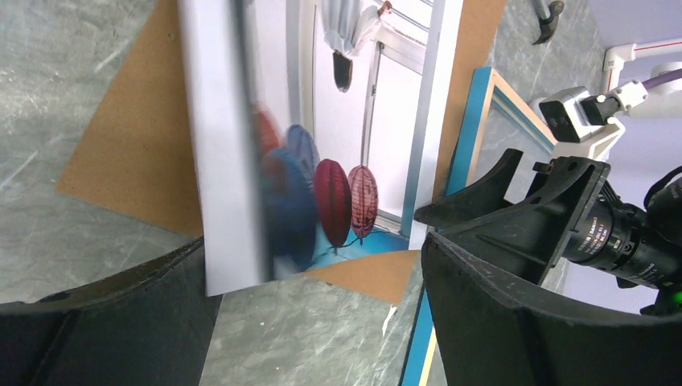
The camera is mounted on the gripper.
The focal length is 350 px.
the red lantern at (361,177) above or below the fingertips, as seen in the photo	above
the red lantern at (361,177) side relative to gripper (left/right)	right
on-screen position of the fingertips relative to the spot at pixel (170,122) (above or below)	below
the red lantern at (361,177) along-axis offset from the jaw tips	11.9 cm
